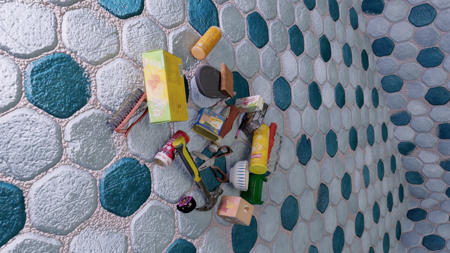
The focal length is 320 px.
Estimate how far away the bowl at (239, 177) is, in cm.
124.9
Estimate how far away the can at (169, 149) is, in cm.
104.0
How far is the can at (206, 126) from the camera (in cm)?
115.3
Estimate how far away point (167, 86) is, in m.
0.957
